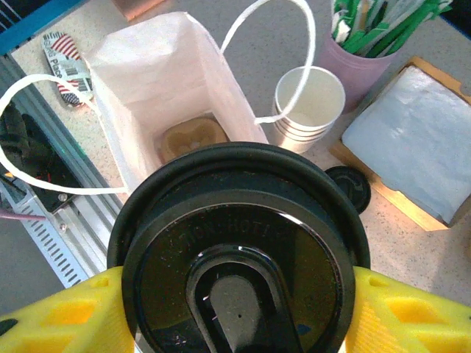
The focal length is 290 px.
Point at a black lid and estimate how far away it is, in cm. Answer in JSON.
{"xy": [350, 179], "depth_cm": 46.4}
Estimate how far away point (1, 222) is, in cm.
50.9
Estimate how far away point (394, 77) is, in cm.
50.4
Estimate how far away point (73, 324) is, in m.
0.061
